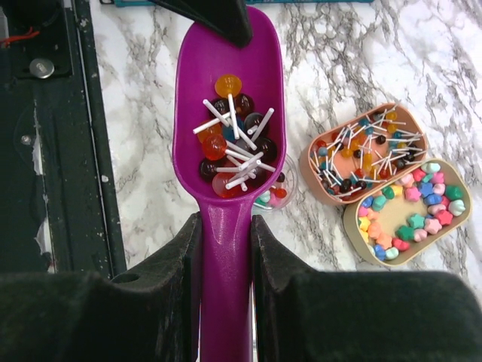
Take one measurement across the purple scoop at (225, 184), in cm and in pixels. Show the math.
Actual size ≈ 4.2 cm
Endpoints: (181, 184), (271, 184)
Size in the image = 271 - 181 = 90 px
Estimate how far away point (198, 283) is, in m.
0.11
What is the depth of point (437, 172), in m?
0.44
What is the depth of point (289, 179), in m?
0.43
